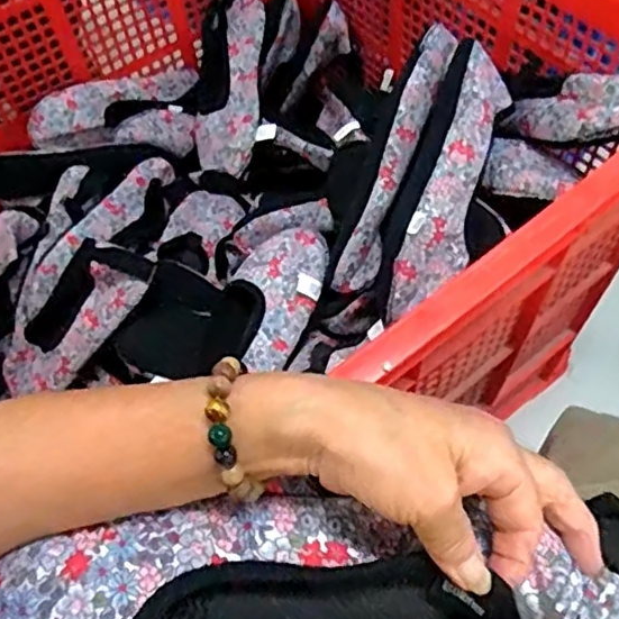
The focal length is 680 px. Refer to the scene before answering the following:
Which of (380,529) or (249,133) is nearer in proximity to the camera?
(380,529)

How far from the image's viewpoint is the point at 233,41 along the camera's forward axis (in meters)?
0.940

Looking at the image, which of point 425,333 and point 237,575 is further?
point 425,333

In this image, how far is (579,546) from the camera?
301mm

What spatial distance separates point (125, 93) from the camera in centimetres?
90.9

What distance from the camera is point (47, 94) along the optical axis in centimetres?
88.8

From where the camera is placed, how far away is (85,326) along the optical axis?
760mm

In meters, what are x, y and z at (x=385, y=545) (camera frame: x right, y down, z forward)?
(0.034, 0.106, 0.304)

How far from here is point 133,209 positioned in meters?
0.871

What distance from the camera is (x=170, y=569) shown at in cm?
29.2

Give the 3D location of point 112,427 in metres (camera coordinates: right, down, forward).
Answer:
(-0.083, 0.050, 0.284)

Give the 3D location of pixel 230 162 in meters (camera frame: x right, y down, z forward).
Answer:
(-0.106, -0.197, 0.914)

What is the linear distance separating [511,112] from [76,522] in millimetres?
551

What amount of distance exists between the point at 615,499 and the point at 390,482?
7.28 inches

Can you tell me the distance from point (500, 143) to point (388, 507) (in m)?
0.486

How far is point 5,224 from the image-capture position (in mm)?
824

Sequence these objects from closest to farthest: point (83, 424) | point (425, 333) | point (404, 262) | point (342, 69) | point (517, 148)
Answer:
point (83, 424) → point (425, 333) → point (404, 262) → point (517, 148) → point (342, 69)

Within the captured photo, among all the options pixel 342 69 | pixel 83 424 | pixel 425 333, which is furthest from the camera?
pixel 342 69

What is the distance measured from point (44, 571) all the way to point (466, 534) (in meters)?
0.184

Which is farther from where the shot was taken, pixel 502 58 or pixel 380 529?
pixel 502 58

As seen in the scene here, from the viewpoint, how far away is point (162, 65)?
0.978m

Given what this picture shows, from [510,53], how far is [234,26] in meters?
0.392

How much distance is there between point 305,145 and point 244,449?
687 mm
